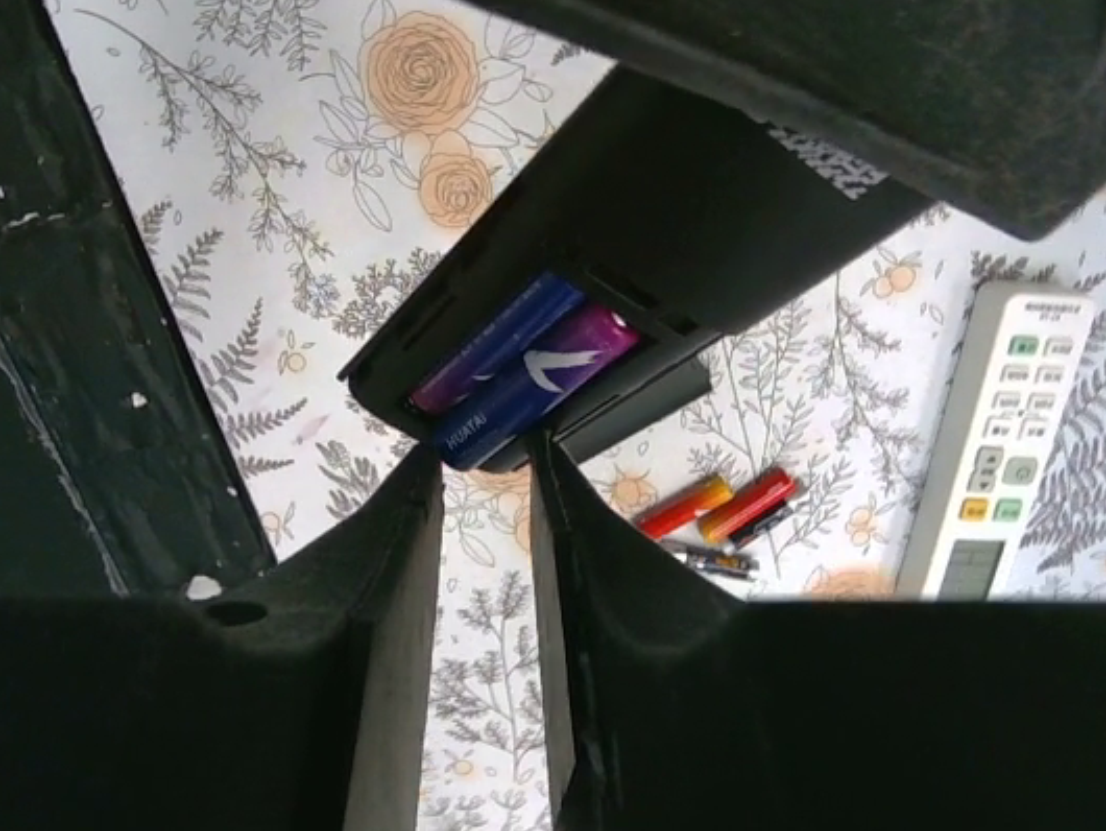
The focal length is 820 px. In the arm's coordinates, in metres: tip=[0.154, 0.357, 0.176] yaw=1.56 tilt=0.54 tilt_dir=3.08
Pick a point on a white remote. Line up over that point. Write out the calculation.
White remote: at (1029, 330)
Going straight down, the gripper lands at: (487, 457)
Gap right in the image ≈ 0.199 m
Gap up in the image ≈ -0.023 m, after correcting for the viewing angle (in raw pixels, the point is above the landing spot)
Image right, in the arm's axes = (cos(yaw), sin(yaw)) = (cos(1.56), sin(1.56)) = (0.011, 1.000)
Image up, in the arm's axes = (-sin(yaw), cos(yaw)) = (-1.000, 0.011)
Move = gap right × image right + gap up × image up = 0.199 × (0.011, 1.000) + (-0.023) × (-1.000, 0.011) = (0.025, 0.199) m
Goal = tip + move = (0.154, 0.357) + (0.025, 0.199) = (0.179, 0.556) m
Length of the move = √(0.025² + 0.199²) = 0.201 m
Lined up before moving (within 0.02 m)? 0.201 ≥ 0.02, so no
